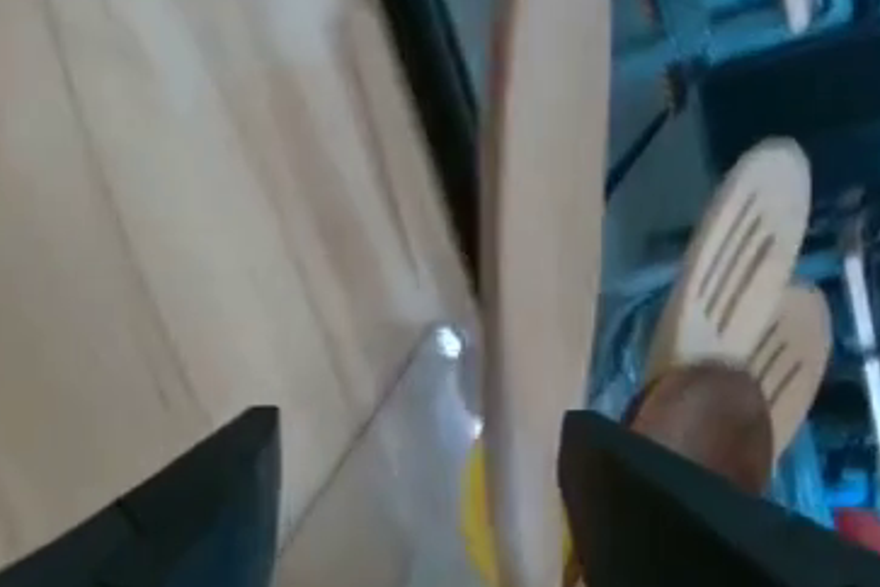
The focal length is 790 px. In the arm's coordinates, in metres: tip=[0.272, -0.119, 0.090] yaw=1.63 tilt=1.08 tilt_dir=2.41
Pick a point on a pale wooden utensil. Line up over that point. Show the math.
Pale wooden utensil: pixel (740, 258)
Spot straight below the gripper: (6, 479)
Error right in the image ≈ 0.178 m
Error up in the image ≈ 0.080 m
Image right, in the arm's axes = (cos(yaw), sin(yaw)) = (cos(1.63), sin(1.63)) = (-0.059, 0.998)
Image up, in the arm's axes = (-sin(yaw), cos(yaw)) = (-0.998, -0.059)
Move = error right * image right + error up * image up = 0.178 * (-0.059, 0.998) + 0.080 * (-0.998, -0.059) = (-0.090, 0.173) m
Target = tip + move = (0.272, -0.119) + (-0.090, 0.173) = (0.182, 0.054) m
Distance to move = sqrt((-0.090)^2 + 0.173^2) = 0.195 m
Lined up before moving (within 0.02 m)? 0.195 >= 0.02, so no
